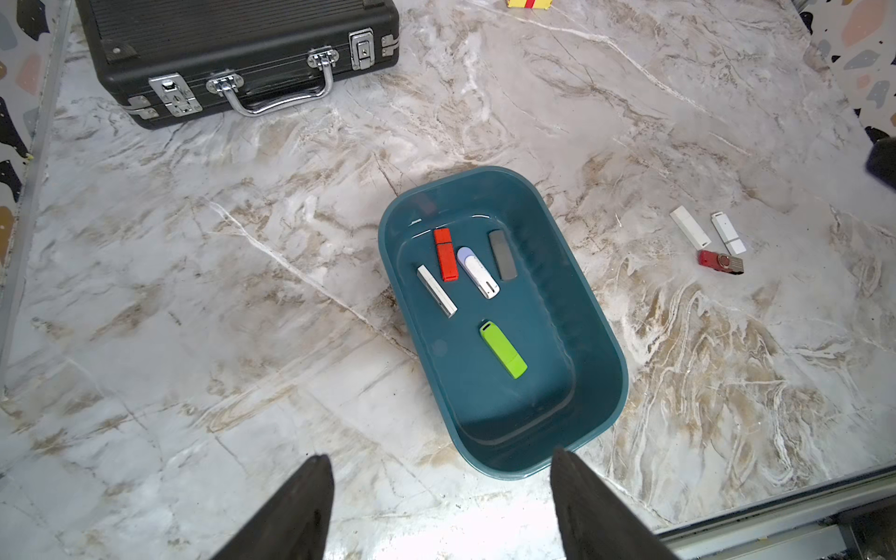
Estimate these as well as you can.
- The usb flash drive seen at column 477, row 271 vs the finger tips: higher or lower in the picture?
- Higher.
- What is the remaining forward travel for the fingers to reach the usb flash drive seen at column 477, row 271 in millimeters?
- 232 mm.
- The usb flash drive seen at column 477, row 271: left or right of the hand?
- Right.
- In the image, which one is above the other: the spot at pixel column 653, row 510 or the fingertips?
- The fingertips.
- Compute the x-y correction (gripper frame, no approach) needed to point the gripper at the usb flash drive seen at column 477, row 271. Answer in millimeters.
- Right 35 mm, down 44 mm.
